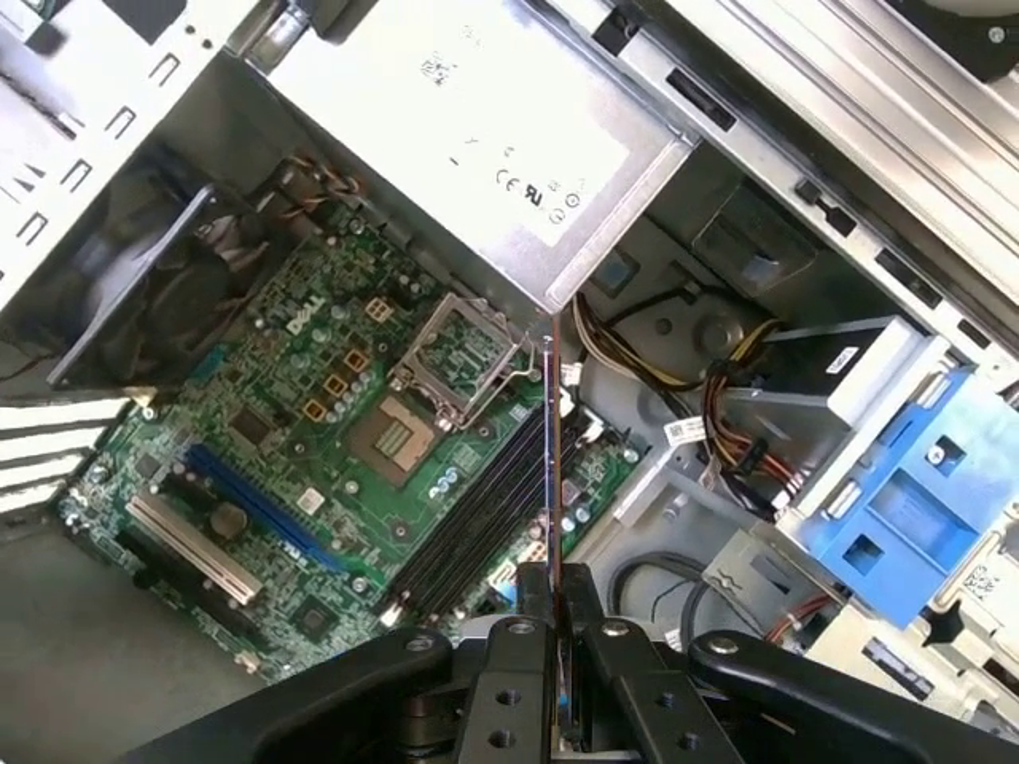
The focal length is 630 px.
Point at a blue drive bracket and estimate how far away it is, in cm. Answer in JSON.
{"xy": [940, 476], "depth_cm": 20.8}
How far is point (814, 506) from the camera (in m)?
0.213
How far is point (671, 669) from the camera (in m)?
0.107
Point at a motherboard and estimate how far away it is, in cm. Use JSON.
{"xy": [335, 489], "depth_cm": 36.1}
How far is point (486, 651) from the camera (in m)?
0.107
